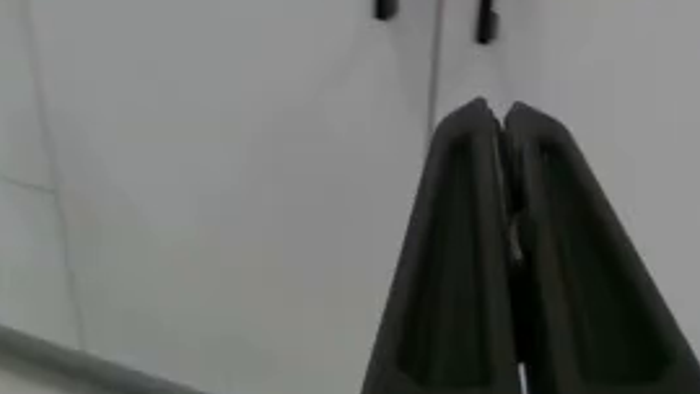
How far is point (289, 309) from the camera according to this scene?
83.6cm

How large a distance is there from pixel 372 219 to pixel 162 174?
0.212 metres

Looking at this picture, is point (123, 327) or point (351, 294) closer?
point (351, 294)

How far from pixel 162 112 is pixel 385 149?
0.215 metres

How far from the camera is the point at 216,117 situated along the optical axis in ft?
2.470

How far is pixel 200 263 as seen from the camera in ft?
2.806

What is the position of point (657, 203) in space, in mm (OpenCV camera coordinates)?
(227, 5, 613)

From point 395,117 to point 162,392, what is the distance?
0.546 metres

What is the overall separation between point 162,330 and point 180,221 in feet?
0.506

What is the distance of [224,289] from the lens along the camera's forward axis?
859mm

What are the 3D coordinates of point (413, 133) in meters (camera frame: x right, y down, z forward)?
(0.050, -0.051, 0.677)

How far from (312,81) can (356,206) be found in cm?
11.7

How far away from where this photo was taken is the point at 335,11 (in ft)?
2.138

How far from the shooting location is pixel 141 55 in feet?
2.473

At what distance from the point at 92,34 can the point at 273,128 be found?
0.184 m

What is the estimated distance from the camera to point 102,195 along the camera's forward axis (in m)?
0.862

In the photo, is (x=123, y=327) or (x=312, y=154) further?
(x=123, y=327)

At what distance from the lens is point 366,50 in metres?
0.657

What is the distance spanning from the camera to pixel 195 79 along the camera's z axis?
741 mm

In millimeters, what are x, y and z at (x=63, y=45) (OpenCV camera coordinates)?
(-257, -137, 786)
